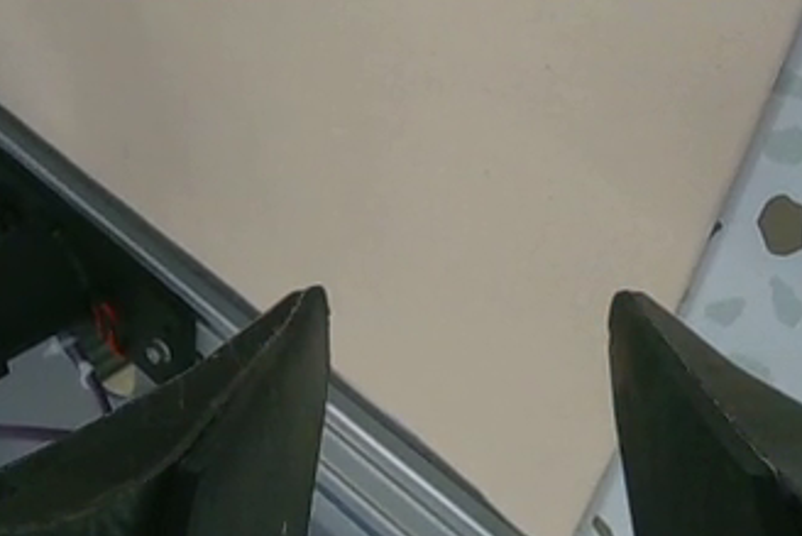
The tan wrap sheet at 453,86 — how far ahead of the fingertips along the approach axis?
About 14.8 cm.

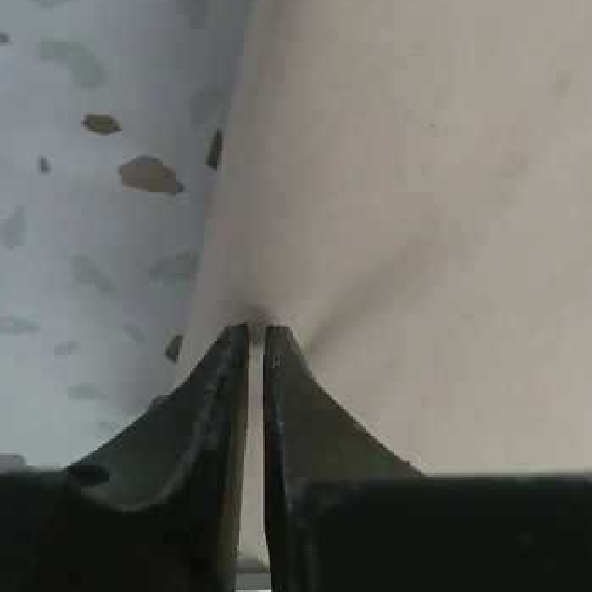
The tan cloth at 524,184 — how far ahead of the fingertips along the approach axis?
About 8.2 cm.

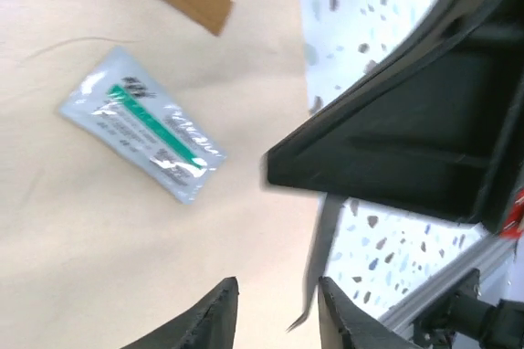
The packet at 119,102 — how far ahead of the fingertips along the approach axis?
About 10.6 cm.

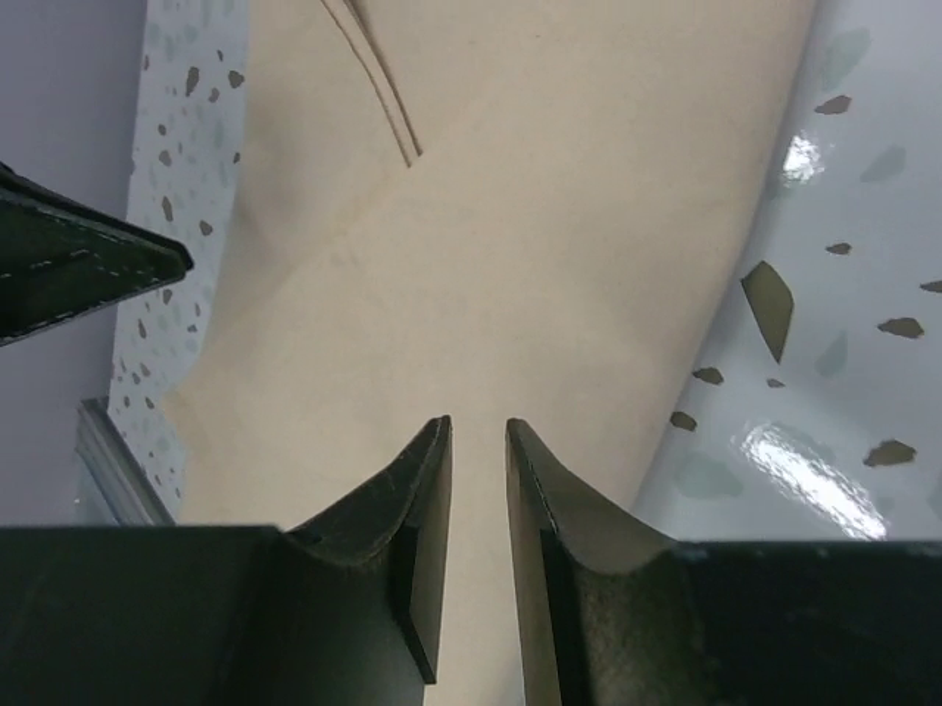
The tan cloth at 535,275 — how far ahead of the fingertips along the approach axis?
About 8.9 cm.

